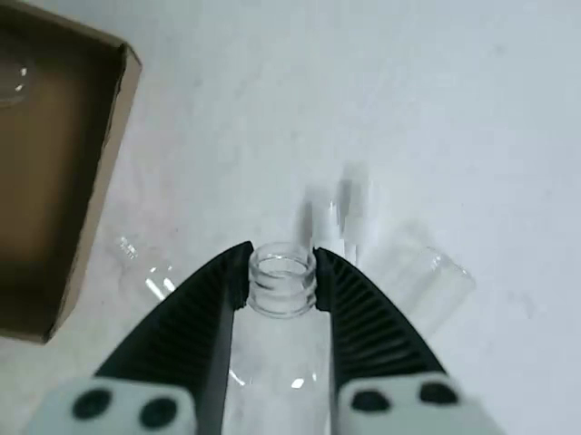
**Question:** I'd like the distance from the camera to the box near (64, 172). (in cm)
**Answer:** 23.4

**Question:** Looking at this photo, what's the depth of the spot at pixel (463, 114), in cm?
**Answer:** 27.7

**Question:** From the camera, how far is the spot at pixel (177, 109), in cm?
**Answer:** 24.3

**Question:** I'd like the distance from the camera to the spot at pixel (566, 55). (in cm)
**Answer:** 28.8

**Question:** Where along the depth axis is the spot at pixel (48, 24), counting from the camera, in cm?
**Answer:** 19.0

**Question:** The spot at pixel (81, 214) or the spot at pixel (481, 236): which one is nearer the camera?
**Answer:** spot at pixel (81, 214)

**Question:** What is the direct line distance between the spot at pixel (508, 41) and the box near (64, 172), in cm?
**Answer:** 29.5

